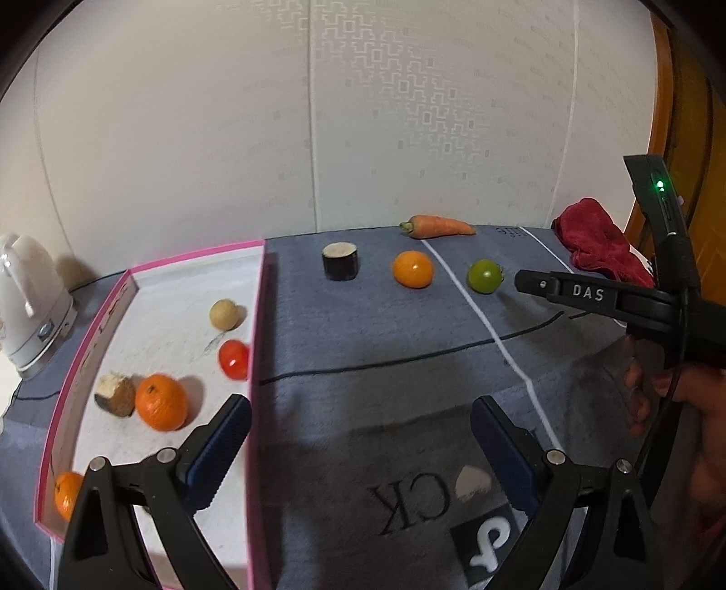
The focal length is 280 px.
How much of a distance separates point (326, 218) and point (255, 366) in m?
0.22

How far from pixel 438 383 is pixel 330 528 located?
0.388ft

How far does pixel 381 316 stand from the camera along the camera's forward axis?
23.4 centimetres

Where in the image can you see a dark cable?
(409, 359)

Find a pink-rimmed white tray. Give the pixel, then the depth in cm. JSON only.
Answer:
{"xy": [174, 317], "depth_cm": 22.7}

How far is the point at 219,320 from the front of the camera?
8.05 inches

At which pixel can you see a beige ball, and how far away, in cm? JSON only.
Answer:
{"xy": [223, 314], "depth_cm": 20.5}

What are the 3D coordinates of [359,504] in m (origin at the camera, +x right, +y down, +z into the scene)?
(-0.001, 0.102, 0.126)

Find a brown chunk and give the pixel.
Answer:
(115, 394)

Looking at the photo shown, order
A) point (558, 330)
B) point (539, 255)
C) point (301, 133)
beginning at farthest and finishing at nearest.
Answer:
1. point (539, 255)
2. point (301, 133)
3. point (558, 330)

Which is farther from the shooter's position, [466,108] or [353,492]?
[466,108]

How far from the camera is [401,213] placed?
1.132 feet

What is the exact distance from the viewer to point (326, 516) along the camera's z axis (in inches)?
4.74

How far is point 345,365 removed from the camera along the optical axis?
196 millimetres

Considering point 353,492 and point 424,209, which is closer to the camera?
point 353,492

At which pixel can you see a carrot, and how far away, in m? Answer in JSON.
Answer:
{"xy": [438, 226], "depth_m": 0.324}

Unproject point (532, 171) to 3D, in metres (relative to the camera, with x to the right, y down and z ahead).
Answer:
(0.263, -0.223, 0.324)

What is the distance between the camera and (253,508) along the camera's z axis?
4.12 inches

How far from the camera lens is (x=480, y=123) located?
0.27 metres

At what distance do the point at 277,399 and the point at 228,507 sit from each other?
0.08m

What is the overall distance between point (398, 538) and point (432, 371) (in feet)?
0.38

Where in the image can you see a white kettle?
[27, 304]

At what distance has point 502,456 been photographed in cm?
7.4
